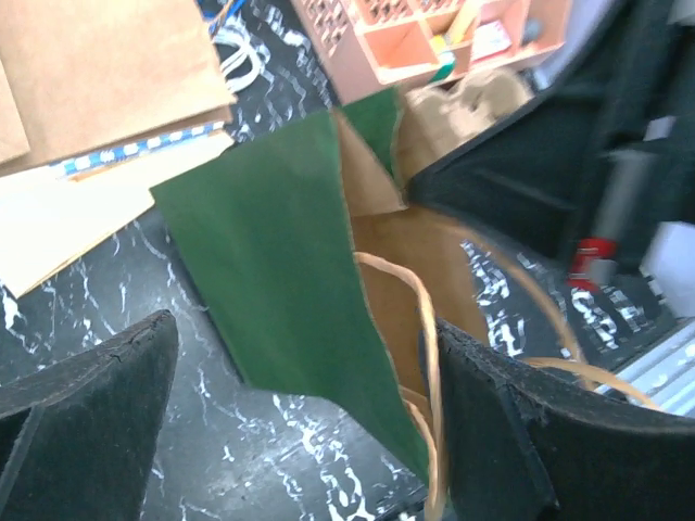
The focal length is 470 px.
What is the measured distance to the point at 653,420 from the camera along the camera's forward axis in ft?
0.229

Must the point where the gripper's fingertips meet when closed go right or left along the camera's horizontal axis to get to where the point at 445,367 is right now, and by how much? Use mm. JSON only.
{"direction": "right", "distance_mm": 42}

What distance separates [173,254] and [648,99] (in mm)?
419

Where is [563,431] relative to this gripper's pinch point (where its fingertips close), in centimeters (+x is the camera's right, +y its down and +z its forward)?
(4.8, 0.6, -7.8)

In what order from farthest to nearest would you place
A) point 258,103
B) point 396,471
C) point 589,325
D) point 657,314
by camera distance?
1. point 657,314
2. point 589,325
3. point 258,103
4. point 396,471

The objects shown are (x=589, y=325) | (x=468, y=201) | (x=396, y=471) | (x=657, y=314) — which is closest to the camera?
(x=468, y=201)

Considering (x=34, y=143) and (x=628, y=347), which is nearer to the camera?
(x=34, y=143)

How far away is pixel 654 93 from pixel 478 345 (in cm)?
9.6

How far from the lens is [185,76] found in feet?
1.493

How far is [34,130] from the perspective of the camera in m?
0.411

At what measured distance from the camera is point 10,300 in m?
0.405

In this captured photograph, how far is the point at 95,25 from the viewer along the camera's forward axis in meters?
0.453

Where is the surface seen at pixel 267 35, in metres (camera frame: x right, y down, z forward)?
(-0.097, -0.273, 0.561)

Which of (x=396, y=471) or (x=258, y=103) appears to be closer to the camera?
(x=396, y=471)

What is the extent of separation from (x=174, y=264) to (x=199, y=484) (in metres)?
0.215

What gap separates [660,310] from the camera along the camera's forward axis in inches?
26.85

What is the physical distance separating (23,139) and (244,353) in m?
0.271

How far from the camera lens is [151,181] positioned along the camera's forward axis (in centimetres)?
46.9

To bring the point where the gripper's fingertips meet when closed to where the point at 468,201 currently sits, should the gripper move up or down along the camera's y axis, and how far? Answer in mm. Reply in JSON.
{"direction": "up", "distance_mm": 45}

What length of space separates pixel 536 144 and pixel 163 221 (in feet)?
1.269

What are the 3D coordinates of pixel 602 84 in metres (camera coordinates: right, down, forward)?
(0.081, -0.057, 0.159)

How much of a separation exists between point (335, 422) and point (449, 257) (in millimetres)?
313

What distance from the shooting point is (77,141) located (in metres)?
0.419

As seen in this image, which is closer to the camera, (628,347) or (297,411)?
(297,411)

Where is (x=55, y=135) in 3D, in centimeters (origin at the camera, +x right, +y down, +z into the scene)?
(-27.4, -11.8, 41.5)

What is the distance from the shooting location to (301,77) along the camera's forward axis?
56.4 centimetres

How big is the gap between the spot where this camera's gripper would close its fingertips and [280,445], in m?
0.360
